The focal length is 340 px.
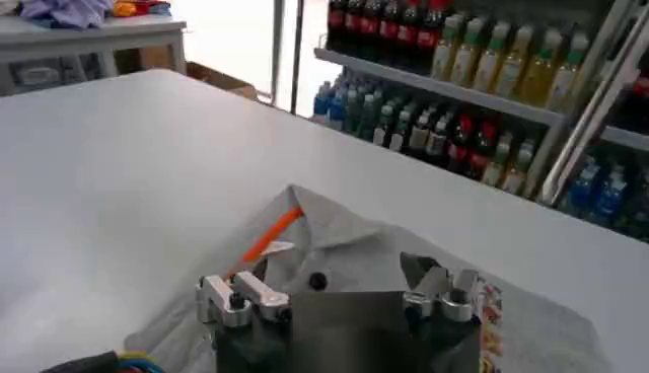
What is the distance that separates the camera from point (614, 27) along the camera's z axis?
2.886ft

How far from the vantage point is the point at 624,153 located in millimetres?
1126

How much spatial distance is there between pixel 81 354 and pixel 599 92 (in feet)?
3.665

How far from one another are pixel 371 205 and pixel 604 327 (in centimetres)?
24.1

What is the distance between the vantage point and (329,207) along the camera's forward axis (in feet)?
1.121

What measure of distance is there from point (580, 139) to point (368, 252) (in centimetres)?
91.0

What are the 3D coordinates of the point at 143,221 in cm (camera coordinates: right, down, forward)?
(-18.2, 2.8, 32.8)

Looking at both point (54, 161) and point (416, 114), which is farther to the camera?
point (416, 114)

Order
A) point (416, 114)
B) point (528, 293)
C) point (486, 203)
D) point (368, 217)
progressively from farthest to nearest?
1. point (416, 114)
2. point (486, 203)
3. point (368, 217)
4. point (528, 293)

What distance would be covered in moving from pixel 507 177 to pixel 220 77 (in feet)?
6.806

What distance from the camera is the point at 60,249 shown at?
0.288 meters

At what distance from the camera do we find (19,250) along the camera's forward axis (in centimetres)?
28.2

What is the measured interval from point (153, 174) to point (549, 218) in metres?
0.488

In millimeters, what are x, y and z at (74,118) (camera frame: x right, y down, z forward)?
(-370, -109, 484)

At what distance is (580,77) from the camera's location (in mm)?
957

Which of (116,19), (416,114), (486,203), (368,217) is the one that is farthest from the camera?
(416,114)

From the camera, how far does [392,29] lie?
116.4 cm

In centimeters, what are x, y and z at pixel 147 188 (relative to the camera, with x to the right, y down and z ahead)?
(-20.1, -0.5, 37.1)

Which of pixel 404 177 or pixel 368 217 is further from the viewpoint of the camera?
pixel 404 177

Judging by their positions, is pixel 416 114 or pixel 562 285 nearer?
pixel 562 285

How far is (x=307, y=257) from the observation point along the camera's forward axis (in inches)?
11.10

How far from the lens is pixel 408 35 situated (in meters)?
1.148

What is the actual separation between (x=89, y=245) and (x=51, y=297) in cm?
5.4
